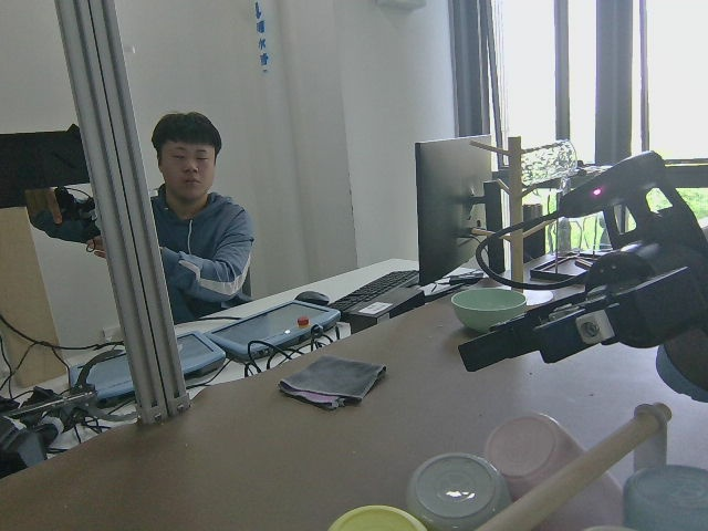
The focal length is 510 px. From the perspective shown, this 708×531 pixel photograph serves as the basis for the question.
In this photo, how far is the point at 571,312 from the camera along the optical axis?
29.3 centimetres

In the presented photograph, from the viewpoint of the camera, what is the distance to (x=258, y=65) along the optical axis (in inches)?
107.33

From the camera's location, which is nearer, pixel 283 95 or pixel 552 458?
pixel 552 458

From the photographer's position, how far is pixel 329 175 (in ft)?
8.74

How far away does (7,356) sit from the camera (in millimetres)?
1108

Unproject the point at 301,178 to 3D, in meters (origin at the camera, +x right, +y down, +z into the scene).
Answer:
(-0.286, -0.484, 2.772)

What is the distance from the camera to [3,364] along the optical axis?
3.793 feet

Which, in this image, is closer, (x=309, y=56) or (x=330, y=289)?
(x=330, y=289)

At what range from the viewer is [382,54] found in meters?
2.66

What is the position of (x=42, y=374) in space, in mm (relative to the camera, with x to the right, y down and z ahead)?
(-702, 238, 1154)

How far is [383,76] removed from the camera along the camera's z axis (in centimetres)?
269.0

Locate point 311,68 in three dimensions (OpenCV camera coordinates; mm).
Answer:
(-214, -997, 2558)

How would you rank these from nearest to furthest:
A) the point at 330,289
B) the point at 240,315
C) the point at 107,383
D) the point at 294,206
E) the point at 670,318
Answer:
1. the point at 670,318
2. the point at 107,383
3. the point at 240,315
4. the point at 330,289
5. the point at 294,206

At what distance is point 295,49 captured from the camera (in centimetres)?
258.8

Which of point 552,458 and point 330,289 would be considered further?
point 330,289

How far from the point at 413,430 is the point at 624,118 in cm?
261.4

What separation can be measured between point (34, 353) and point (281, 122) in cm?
190.0

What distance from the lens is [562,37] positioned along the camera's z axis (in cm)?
137.5

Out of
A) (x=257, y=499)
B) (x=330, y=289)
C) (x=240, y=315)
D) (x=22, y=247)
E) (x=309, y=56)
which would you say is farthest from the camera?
(x=309, y=56)

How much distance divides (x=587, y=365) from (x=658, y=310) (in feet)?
1.81

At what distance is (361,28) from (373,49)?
0.12 metres

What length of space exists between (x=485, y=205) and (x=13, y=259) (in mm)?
1101

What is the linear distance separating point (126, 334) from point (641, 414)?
595mm
